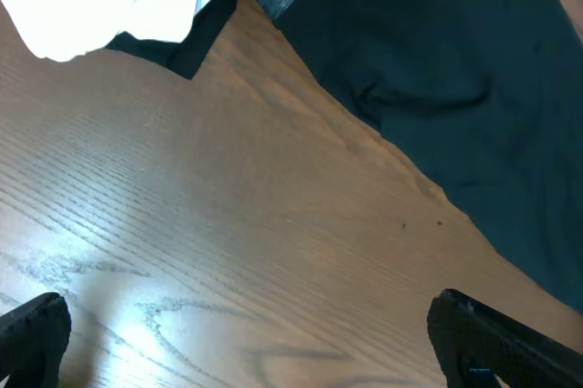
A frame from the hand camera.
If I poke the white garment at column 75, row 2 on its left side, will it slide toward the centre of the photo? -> yes
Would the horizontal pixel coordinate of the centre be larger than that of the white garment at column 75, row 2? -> yes
